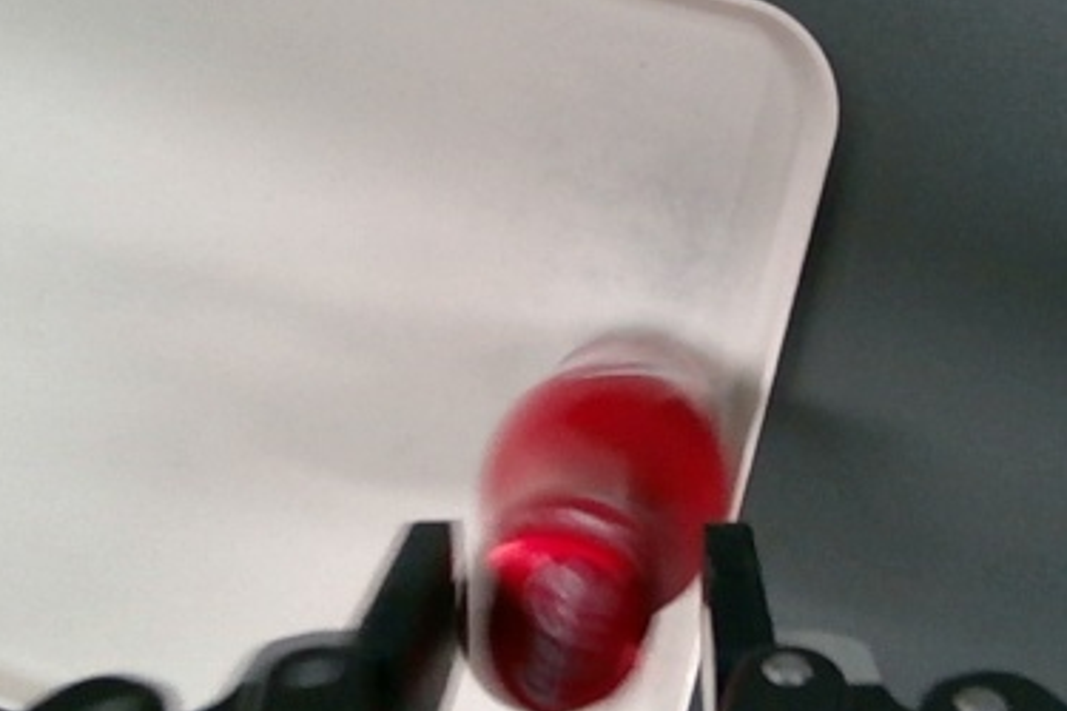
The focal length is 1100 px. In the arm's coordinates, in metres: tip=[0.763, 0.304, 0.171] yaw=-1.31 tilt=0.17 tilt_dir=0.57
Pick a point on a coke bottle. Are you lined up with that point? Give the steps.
Coke bottle: at (604, 519)
Where the gripper would land: (561, 582)
Error right in the picture ≈ 0.007 m
Error up in the picture ≈ 0.010 m
Picture right, in the arm's axes = (cos(yaw), sin(yaw)) = (cos(-1.31), sin(-1.31)) = (0.258, -0.966)
Picture up, in the arm's axes = (-sin(yaw), cos(yaw)) = (0.966, 0.258)
Move = error right × picture right + error up × picture up = 0.007 × (0.258, -0.966) + 0.010 × (0.966, 0.258) = (0.011, -0.004) m
Target = tip + move = (0.763, 0.304) + (0.011, -0.004) = (0.774, 0.300) m
Length of the move = √(0.011² + (-0.004)²) = 0.012 m
Lined up (within 0.02 m)? 0.012 < 0.02, so yes
